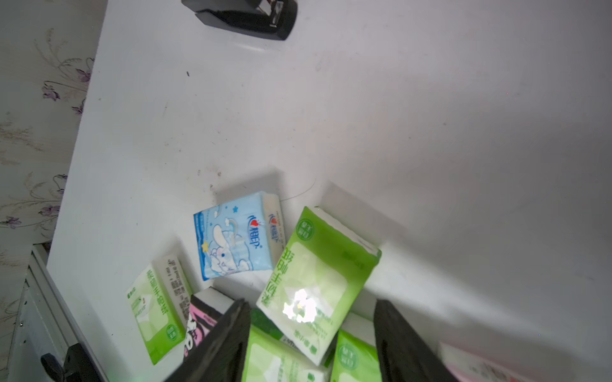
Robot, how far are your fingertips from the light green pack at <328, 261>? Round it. About 3 cm.
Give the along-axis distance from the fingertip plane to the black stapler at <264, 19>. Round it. About 14 cm.
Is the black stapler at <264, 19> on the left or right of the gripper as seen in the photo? Left.
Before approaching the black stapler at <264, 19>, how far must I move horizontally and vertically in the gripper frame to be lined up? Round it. 3 cm to the left; 12 cm up.
